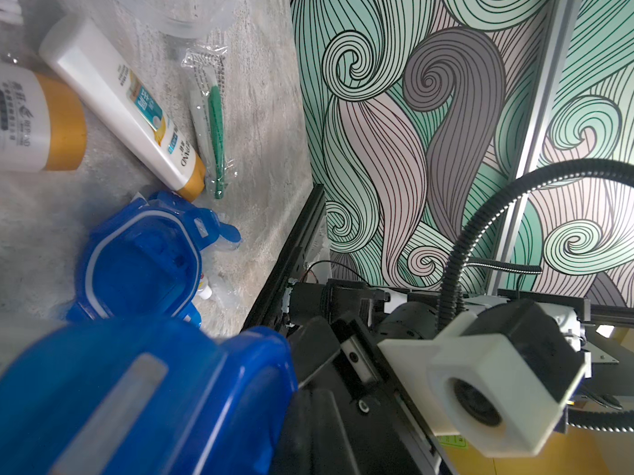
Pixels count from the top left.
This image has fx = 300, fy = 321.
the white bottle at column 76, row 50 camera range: 5.8 in
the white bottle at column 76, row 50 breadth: 1.2 in
